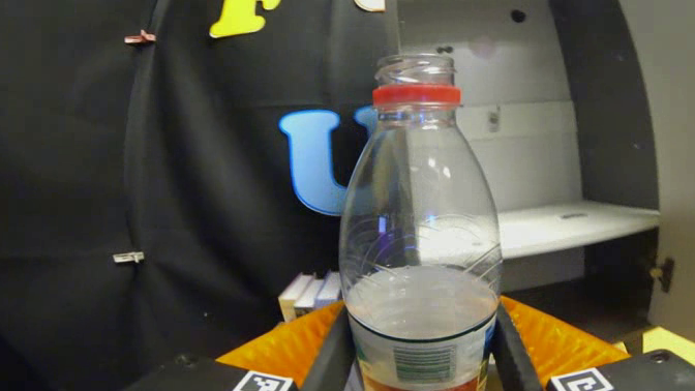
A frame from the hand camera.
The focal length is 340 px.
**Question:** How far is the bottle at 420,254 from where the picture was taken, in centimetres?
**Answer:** Roughly 10.2 centimetres from the viewpoint.

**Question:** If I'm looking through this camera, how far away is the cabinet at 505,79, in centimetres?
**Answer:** 60.7 centimetres from the camera.

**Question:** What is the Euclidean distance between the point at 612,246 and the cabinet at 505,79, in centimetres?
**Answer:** Roughly 44.9 centimetres in a straight line.

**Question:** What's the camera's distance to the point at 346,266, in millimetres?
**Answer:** About 120 millimetres.

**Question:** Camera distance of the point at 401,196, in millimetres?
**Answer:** 104 millimetres.

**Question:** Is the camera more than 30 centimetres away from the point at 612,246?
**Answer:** Yep

